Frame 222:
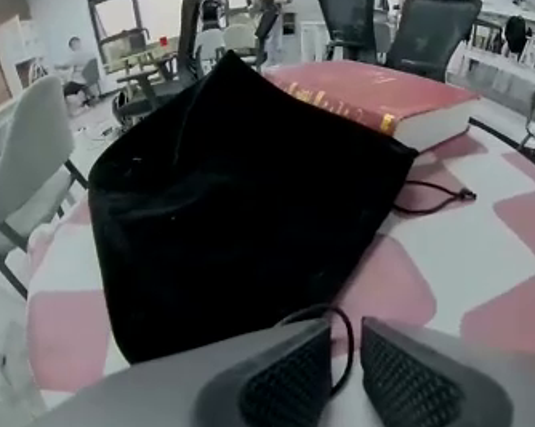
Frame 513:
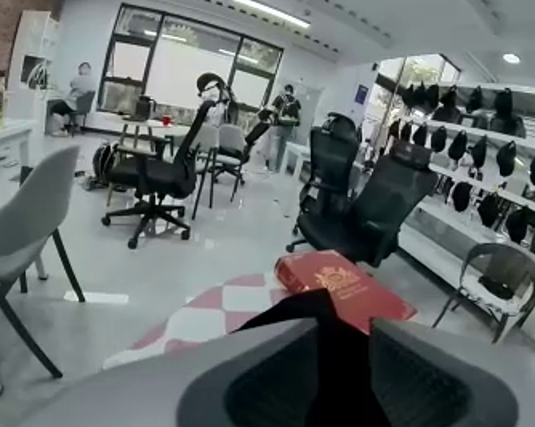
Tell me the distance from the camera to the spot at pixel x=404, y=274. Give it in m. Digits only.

1.93

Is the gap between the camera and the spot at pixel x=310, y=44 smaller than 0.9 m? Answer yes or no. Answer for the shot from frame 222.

No

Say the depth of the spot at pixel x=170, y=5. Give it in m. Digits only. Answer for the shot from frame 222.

3.72

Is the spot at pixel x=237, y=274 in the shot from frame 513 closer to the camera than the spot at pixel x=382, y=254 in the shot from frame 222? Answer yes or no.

No

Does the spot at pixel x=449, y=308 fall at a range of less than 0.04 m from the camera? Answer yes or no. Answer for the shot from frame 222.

No

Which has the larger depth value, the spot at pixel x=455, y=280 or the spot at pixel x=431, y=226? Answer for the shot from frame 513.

spot at pixel x=431, y=226

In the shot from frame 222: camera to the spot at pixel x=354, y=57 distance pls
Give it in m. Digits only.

1.21

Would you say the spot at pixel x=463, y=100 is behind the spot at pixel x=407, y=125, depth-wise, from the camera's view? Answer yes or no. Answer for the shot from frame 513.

No

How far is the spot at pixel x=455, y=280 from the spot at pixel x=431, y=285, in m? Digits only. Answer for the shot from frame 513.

0.26

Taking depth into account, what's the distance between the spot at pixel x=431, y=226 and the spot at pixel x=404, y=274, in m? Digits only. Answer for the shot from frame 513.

1.00

